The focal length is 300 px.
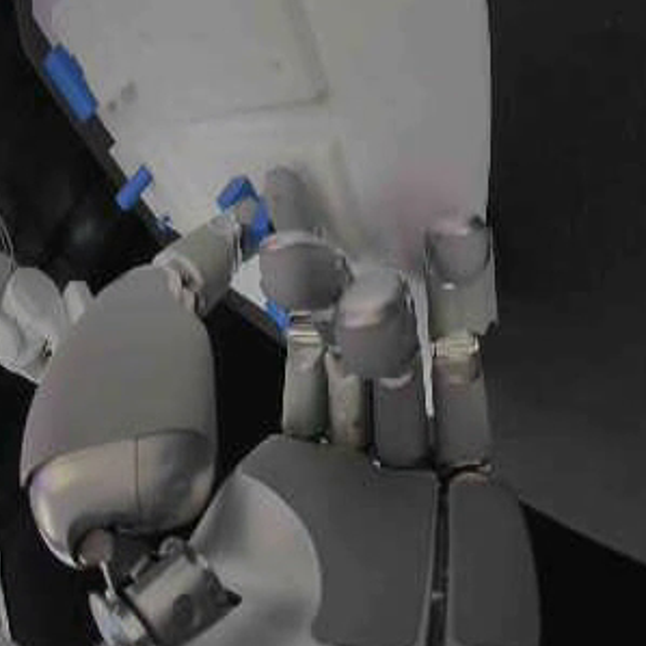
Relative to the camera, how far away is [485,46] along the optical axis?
2.12 inches

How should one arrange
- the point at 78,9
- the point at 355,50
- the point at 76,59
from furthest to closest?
1. the point at 76,59
2. the point at 78,9
3. the point at 355,50

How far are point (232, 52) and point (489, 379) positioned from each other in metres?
0.198

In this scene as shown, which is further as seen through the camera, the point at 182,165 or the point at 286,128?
the point at 182,165

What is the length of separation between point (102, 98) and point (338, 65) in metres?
0.201

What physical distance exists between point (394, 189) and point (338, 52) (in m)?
0.044

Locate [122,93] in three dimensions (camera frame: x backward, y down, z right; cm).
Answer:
(-16.1, -13.7, -15.1)

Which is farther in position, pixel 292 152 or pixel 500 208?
pixel 292 152

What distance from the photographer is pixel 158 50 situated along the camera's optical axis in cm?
10.0

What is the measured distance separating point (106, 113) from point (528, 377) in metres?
0.392

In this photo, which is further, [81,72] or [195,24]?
[81,72]

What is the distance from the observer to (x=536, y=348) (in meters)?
0.127

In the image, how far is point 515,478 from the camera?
274 mm

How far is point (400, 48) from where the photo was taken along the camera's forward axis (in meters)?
0.064

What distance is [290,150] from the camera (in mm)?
116

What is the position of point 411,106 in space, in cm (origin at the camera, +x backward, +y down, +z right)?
(-7.6, -5.0, 2.8)

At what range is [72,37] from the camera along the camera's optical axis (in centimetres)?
12.0

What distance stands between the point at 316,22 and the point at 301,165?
0.177ft

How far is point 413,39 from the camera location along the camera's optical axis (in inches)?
2.38

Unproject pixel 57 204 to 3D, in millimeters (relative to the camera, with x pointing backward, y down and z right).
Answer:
(-544, -231, -694)

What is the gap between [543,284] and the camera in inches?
3.92

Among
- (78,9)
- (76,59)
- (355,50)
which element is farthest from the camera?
(76,59)

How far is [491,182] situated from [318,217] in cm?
8.2
